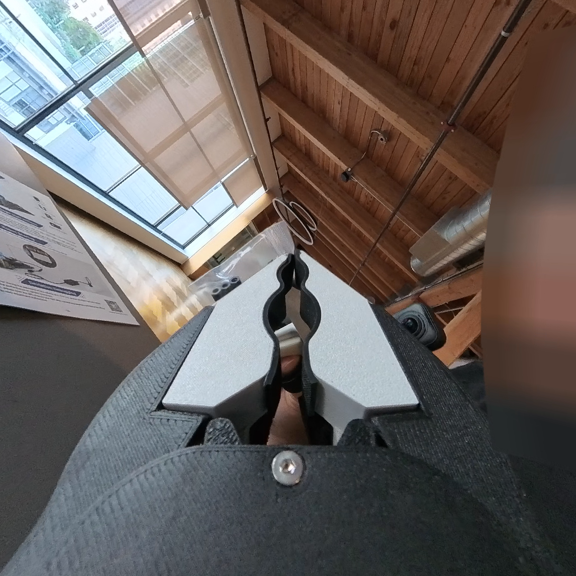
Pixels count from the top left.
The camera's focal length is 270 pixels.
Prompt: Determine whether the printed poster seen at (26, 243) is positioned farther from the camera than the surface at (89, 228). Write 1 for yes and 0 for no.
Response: 0

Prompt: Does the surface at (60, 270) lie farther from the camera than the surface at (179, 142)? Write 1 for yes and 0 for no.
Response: 0

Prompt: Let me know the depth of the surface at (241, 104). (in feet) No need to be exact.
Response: 13 ft

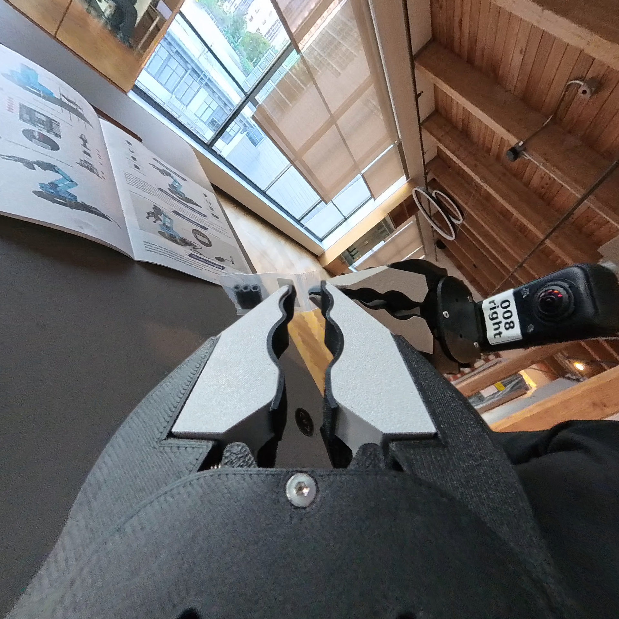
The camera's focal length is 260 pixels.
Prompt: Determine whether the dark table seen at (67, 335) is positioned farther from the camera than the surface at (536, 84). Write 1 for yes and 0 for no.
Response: 0

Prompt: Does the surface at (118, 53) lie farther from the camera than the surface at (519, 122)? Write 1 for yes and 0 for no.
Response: 0

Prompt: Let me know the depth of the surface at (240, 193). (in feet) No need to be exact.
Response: 13 ft

